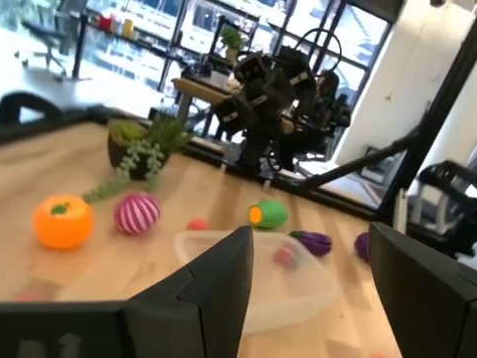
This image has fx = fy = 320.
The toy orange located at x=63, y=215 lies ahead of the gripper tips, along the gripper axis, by 18.7 centimeters.
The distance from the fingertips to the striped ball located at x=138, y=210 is 32.8 centimeters.
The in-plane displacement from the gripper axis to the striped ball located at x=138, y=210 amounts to 17.9 centimeters to the left and 10.7 centimeters down.
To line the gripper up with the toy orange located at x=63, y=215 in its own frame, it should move 22.4 centimeters to the left and 8.2 centimeters down.
